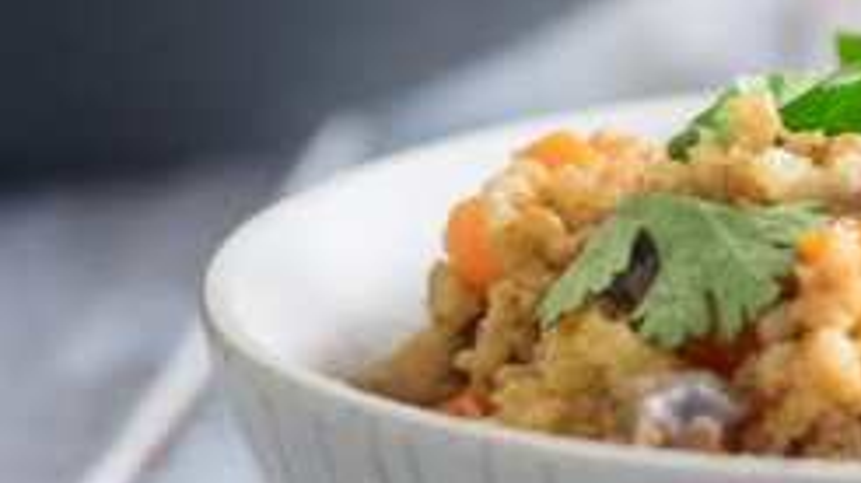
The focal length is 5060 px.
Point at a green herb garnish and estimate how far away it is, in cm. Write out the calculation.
Position in the image: (687, 264)
Edge pixels: (544, 295), (820, 218)
Span in pixels = √((820 - 544)² + (295 - 218)²) = 287 px
Real span ≈ 2.8 cm
Distance = focal length · real span / span in pixels = 5060 · 2.8 / 287 = 49.4 cm
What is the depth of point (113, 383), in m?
0.698
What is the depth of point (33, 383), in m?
0.698
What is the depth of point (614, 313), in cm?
49.7
